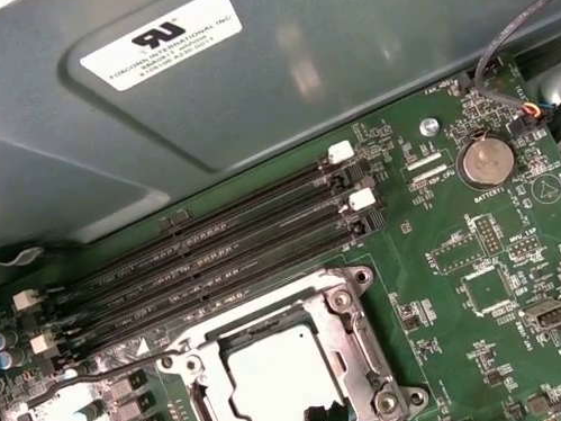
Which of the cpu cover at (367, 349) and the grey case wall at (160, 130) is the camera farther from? cpu cover
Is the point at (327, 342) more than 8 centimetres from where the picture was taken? yep
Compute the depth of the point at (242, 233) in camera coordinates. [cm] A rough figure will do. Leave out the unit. 19
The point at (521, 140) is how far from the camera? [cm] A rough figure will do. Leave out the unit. 19
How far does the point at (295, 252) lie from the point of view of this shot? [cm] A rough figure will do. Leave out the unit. 19
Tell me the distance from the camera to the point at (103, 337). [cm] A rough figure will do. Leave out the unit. 20
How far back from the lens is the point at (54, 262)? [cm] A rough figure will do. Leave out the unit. 21
